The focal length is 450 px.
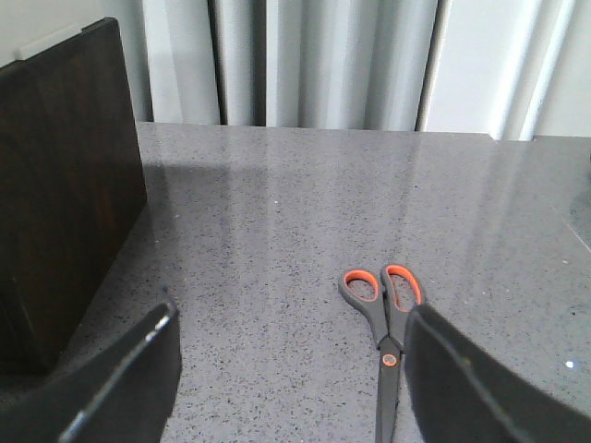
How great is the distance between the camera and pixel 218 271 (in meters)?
0.446

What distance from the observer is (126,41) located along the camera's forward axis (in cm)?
71.2

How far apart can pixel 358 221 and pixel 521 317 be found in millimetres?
196

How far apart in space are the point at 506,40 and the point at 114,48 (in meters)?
0.552

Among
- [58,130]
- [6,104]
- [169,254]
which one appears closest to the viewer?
[6,104]

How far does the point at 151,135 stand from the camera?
719 mm

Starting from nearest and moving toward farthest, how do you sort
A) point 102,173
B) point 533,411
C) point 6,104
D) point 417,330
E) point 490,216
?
point 533,411 < point 417,330 < point 6,104 < point 102,173 < point 490,216

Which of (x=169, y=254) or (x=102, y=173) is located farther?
(x=169, y=254)

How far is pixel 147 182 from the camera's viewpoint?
59.2cm

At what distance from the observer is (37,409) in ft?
0.225

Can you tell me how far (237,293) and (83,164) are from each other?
0.172 metres

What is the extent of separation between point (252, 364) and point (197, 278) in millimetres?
117

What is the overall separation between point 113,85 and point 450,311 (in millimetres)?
373

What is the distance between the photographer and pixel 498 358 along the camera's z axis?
0.367m

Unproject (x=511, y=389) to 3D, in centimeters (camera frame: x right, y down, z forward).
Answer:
(3.6, 3.0, 7.7)

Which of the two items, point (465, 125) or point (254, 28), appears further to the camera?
point (465, 125)

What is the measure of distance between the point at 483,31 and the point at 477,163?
0.638ft

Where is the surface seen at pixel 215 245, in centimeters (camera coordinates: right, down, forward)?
(-8.9, 3.5, 48.2)

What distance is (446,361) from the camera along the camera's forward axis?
90 mm

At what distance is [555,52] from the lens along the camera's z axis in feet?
2.167

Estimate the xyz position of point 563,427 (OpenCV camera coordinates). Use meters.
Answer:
(0.038, 0.031, 0.066)

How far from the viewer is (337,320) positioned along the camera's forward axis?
0.396m

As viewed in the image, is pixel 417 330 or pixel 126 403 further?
pixel 417 330
